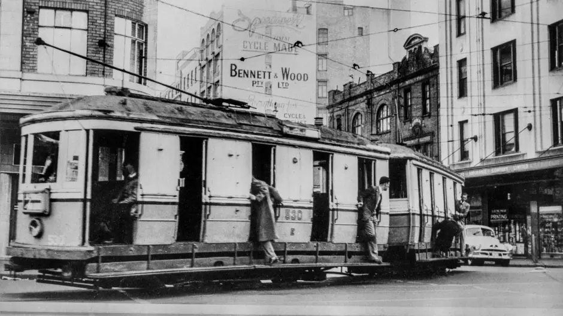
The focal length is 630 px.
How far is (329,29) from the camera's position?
14430mm

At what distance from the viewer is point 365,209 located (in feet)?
40.6

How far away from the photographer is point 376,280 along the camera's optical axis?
512 inches

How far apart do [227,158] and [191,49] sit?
10.4 ft

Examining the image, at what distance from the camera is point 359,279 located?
43.9 feet

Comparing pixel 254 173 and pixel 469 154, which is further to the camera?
pixel 469 154

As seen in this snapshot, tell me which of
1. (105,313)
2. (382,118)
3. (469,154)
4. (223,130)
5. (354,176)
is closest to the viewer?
(105,313)

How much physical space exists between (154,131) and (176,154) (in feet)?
1.67

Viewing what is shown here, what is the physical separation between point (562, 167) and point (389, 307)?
28.1 ft

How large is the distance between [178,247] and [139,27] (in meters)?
7.04

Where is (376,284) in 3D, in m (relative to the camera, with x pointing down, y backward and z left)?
(2.47, -12.24, -1.85)

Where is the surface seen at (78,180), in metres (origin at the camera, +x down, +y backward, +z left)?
(0.32, -8.84, 2.86)

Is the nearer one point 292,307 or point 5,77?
point 292,307

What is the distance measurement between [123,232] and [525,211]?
16.7 meters

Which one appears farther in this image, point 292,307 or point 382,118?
point 382,118

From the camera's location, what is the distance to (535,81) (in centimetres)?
1598

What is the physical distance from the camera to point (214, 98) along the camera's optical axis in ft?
39.3

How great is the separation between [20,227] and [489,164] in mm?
14637

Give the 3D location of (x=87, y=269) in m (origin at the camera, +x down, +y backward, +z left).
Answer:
(1.52, -8.55, 2.64)

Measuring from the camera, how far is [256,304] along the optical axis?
8859 mm

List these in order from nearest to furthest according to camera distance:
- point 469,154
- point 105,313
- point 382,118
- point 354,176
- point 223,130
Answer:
1. point 105,313
2. point 223,130
3. point 354,176
4. point 469,154
5. point 382,118

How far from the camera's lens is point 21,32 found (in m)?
12.3

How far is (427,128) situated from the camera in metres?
26.2
